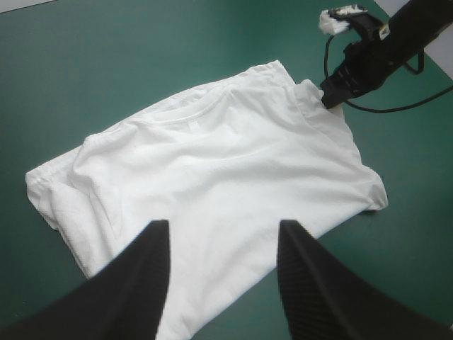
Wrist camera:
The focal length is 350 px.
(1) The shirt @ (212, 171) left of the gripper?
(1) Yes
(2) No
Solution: 1
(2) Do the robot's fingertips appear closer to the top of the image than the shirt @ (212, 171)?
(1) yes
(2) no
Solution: 2
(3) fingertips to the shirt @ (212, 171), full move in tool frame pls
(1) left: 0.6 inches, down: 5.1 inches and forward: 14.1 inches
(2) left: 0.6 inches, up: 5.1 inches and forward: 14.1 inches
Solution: 1
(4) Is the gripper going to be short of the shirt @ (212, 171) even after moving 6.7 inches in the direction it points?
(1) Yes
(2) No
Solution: 1
